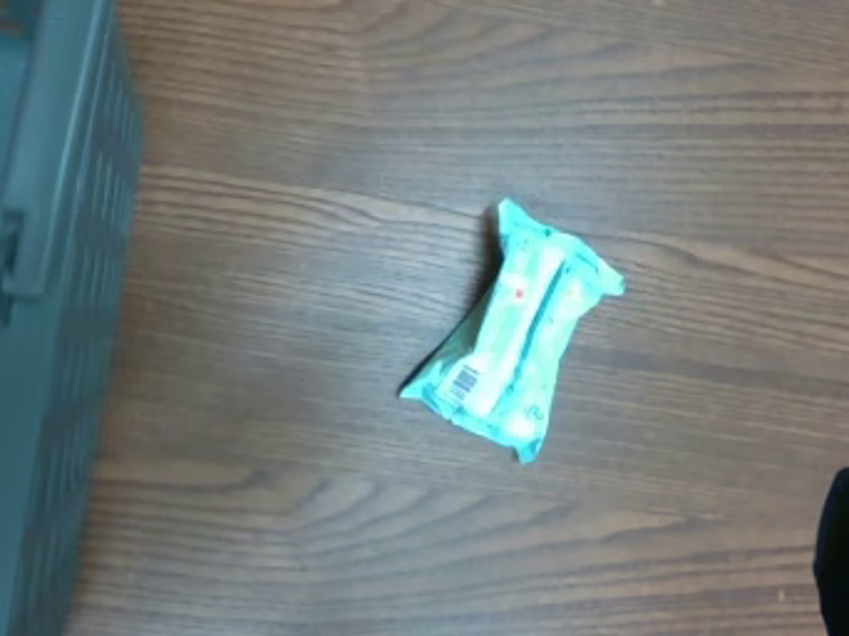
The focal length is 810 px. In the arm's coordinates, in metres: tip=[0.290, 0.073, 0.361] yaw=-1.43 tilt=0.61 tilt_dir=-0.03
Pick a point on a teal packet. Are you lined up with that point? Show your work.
Teal packet: at (487, 376)
Spot straight below the gripper: (305, 379)
Offset right in the picture ≈ 0.098 m
Offset up in the picture ≈ 0.003 m
Picture right, in the arm's axes = (cos(yaw), sin(yaw)) = (cos(-1.43), sin(-1.43)) = (0.140, -0.990)
Picture up, in the arm's axes = (-sin(yaw), cos(yaw)) = (0.990, 0.140)
Move = offset right × picture right + offset up × picture up = 0.098 × (0.140, -0.990) + 0.003 × (0.990, 0.140) = (0.017, -0.097) m
Target = tip + move = (0.290, 0.073) + (0.017, -0.097) = (0.307, -0.024) m
Length of the move = √(0.017² + (-0.097)²) = 0.098 m
Lined up (within 0.02 m)? 0.098 ≥ 0.02, so no
